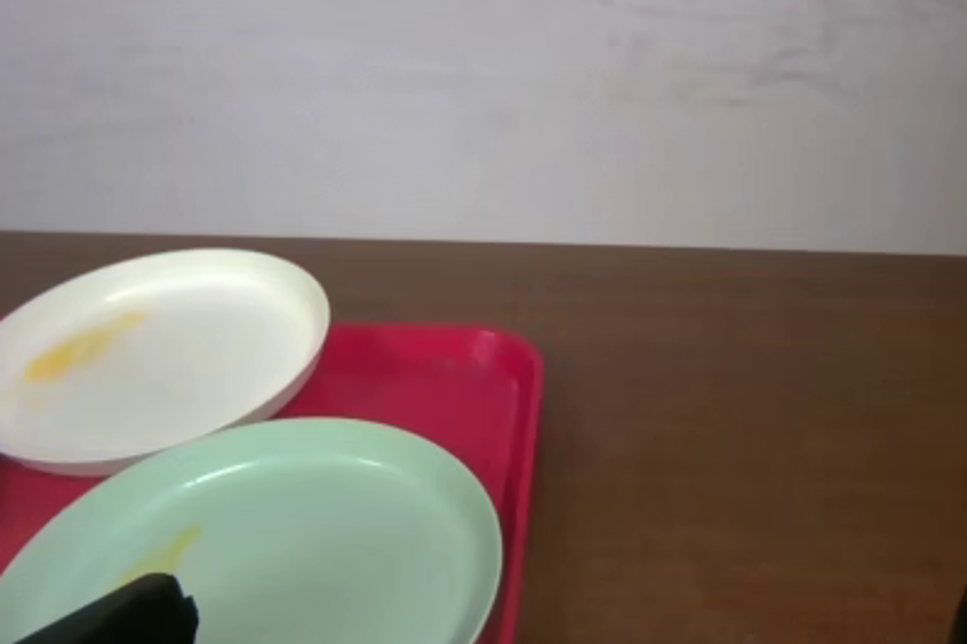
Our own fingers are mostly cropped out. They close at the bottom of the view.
From the fingertips, the nearer of the white plate @ [157, 353] and the tray @ [439, 380] is the tray.
